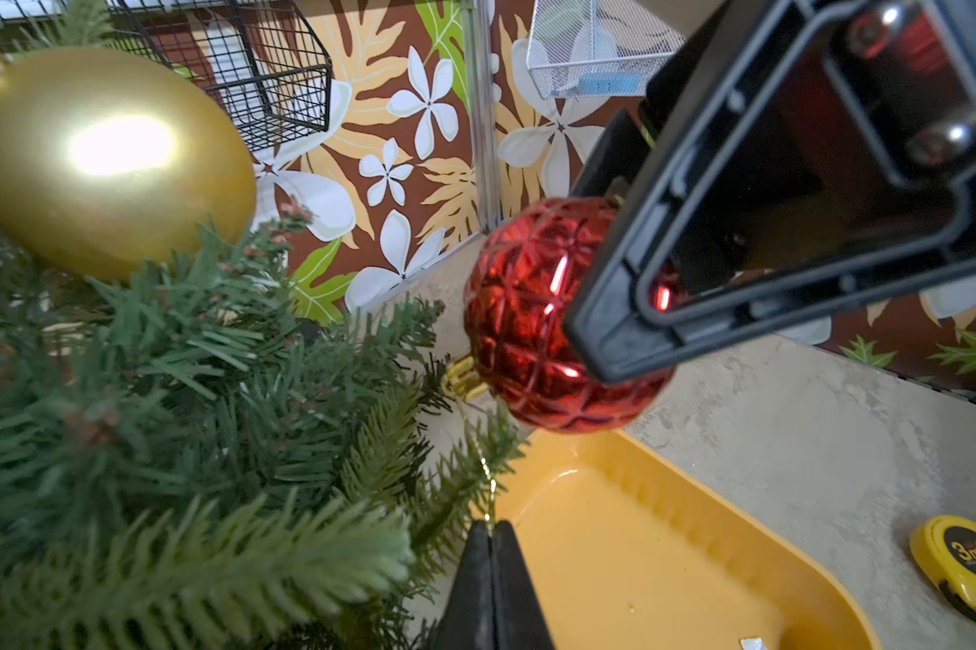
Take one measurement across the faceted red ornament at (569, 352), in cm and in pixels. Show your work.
Actual span ≈ 5.6 cm
Edge pixels: (520, 212), (597, 431)
Apparent span = √((597 - 520)² + (431 - 212)²) = 232 px
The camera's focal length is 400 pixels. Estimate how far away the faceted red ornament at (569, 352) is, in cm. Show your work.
Depth = focal length · actual span / apparent span = 400 · 5.6 / 232 = 9.7 cm
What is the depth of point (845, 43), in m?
0.068
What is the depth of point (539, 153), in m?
0.699
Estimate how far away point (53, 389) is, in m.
0.084
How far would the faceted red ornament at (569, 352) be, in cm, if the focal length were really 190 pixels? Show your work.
Depth = focal length · actual span / apparent span = 190 · 5.6 / 232 = 4.6 cm
